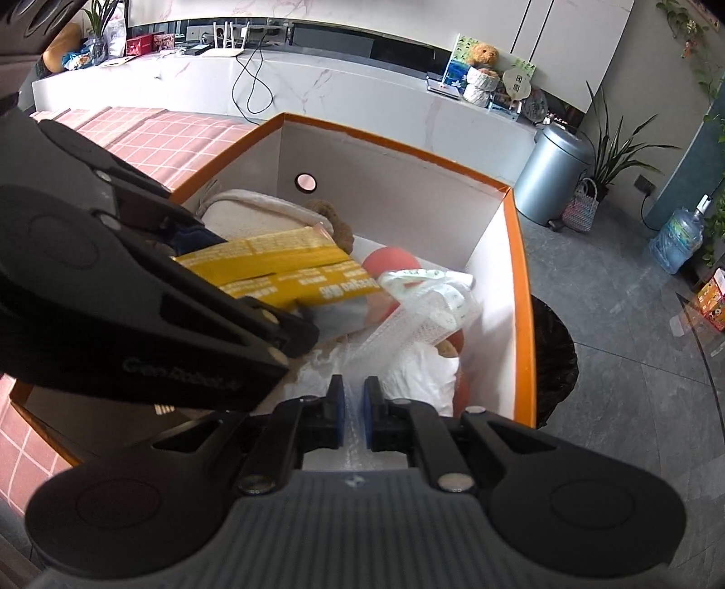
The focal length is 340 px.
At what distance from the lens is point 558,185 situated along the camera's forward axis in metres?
1.140

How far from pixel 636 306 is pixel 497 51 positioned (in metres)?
1.292

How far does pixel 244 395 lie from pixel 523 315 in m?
0.146

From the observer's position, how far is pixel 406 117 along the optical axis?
1.281 meters

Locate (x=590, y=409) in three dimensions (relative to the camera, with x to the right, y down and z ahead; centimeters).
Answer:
(66.7, 29.8, 77.3)

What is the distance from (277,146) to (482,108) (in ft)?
4.374

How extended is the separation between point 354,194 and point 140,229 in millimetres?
206

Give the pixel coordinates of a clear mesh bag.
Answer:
[426, 303]

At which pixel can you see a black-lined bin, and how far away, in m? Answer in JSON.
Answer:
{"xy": [557, 363], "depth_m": 0.548}

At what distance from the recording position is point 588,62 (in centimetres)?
100.3

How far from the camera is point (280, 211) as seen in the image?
0.655 ft

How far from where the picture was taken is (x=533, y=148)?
1247 mm

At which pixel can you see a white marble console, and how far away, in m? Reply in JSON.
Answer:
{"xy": [317, 85], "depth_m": 1.224}

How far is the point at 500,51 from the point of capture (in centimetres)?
111.5

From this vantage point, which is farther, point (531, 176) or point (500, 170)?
point (500, 170)

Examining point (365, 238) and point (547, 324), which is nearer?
point (365, 238)

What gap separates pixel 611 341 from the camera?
0.963 meters

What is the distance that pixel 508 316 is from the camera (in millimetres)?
188

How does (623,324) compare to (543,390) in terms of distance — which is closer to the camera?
(543,390)

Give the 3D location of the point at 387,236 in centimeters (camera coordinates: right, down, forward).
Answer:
(3.0, -6.8, 32.7)
